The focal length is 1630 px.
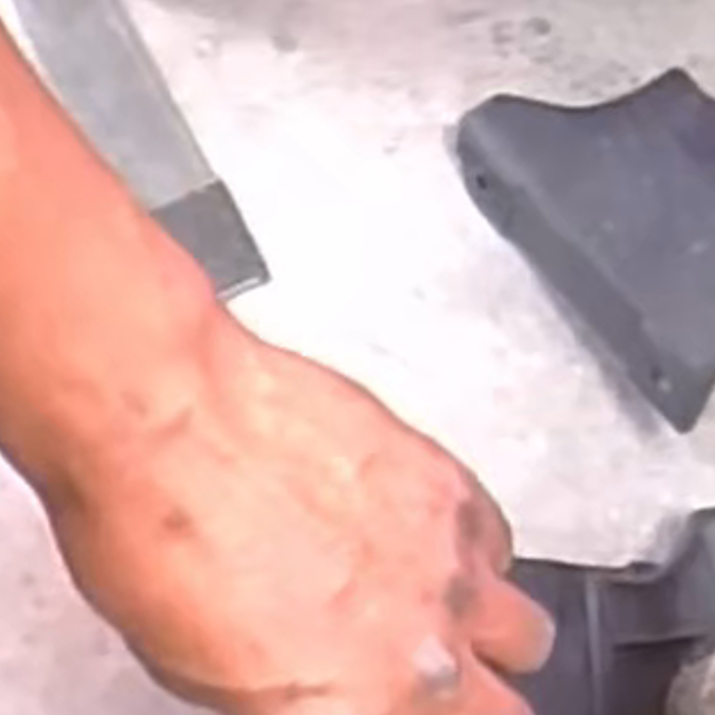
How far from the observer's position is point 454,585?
0.365m

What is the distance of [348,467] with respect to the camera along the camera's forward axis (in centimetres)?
36.5

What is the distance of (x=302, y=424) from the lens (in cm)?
36.4

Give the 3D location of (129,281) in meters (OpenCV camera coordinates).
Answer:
(-0.047, -0.016, 0.343)

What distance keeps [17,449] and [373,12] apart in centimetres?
34.8

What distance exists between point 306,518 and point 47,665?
0.791ft

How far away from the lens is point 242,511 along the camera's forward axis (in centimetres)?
35.4

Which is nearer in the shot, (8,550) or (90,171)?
(90,171)

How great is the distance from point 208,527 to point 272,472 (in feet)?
0.060

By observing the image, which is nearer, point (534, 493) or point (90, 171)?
point (90, 171)

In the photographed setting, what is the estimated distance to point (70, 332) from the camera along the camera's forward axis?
0.334 meters

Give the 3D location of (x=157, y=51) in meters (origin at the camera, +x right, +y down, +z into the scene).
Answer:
(-0.078, -0.119, 0.649)

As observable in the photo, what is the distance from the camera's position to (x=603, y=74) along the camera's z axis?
0.629 m

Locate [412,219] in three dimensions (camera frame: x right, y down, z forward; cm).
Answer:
(2.1, -5.2, 61.3)

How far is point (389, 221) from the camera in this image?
2.016 feet

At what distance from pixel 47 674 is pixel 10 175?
28.8 cm

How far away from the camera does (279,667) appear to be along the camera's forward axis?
352 millimetres

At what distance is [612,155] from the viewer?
0.574 meters

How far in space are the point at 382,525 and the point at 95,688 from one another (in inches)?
9.19
